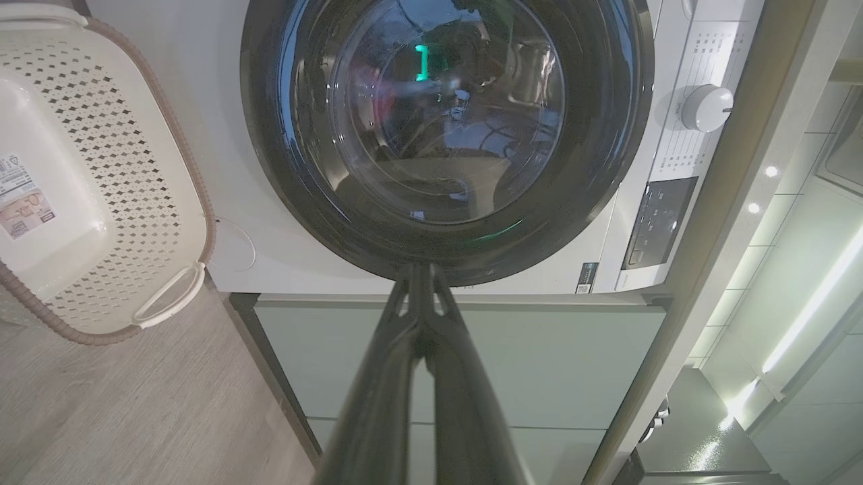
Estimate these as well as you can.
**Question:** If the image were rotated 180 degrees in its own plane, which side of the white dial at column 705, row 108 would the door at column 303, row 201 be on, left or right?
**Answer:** Right.

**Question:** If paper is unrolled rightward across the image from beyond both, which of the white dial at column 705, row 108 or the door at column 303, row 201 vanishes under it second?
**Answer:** The white dial.

